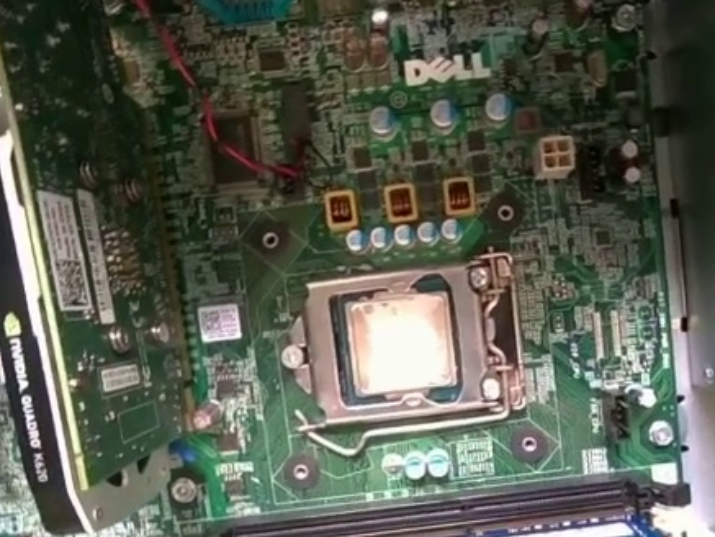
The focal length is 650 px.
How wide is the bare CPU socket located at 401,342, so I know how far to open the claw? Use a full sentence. A gripper closing on the bare CPU socket located at 401,342 needs an opening of about 3.2 centimetres.
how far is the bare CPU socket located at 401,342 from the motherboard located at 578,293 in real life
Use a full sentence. The motherboard located at 578,293 and the bare CPU socket located at 401,342 are 5.9 centimetres apart.
